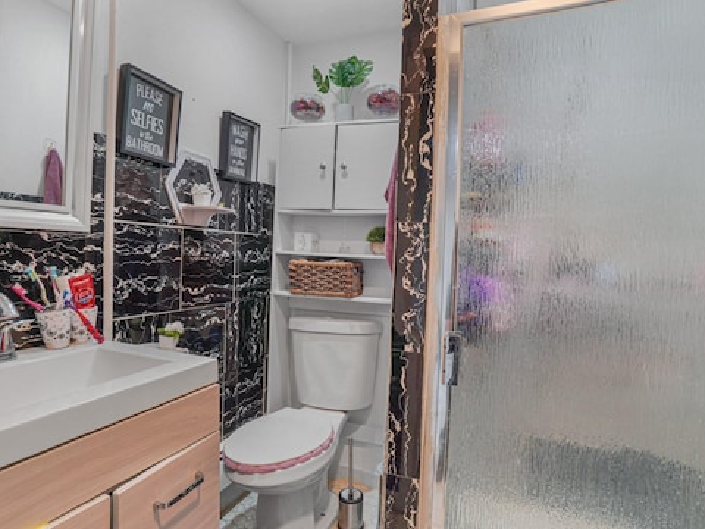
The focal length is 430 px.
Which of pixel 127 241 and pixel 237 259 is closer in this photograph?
pixel 127 241

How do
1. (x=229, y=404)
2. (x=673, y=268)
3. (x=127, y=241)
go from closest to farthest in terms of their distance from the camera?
(x=673, y=268), (x=127, y=241), (x=229, y=404)

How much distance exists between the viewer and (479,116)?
3.56 feet

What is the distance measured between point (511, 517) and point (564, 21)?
120 cm

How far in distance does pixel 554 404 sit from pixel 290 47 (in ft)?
7.51

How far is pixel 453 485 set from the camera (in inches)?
44.0

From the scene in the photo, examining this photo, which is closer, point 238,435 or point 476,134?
point 476,134

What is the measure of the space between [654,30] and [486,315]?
28.6 inches

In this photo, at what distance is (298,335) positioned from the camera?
7.39ft

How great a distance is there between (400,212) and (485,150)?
271 mm

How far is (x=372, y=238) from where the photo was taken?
223 cm

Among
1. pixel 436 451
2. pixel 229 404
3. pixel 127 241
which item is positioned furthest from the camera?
pixel 229 404

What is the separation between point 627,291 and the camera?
3.15ft

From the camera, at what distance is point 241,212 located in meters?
2.13

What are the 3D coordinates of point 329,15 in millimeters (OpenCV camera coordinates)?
(-115, -1253, 2170)

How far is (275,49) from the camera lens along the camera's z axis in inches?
92.9

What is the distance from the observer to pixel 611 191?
971 millimetres

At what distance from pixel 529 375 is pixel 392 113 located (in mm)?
1530

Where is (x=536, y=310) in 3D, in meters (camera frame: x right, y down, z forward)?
(0.44, 0.11, 1.03)

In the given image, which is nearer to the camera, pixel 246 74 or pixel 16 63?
pixel 16 63

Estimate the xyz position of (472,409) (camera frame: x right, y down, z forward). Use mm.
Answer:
(304, 367, 1096)

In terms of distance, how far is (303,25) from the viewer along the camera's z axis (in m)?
2.26

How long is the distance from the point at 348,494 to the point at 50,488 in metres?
1.37
